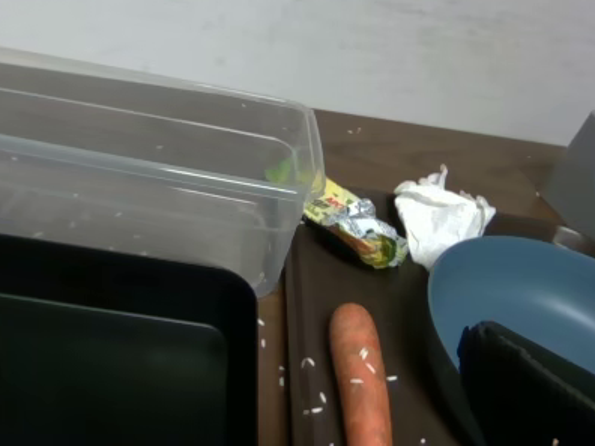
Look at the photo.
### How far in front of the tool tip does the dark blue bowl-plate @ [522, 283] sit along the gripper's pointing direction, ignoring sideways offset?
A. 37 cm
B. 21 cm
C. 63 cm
B. 21 cm

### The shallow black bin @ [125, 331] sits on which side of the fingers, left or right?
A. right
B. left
B. left

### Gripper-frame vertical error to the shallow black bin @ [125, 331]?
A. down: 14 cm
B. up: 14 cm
A. down: 14 cm

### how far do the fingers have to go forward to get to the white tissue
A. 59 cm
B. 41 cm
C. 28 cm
C. 28 cm

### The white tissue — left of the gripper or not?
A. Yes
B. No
B. No

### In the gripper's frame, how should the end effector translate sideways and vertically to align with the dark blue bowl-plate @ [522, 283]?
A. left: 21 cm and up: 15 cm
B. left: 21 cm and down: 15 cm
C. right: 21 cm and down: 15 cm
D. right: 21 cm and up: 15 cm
C. right: 21 cm and down: 15 cm

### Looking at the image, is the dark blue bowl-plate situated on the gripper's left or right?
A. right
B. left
A. right

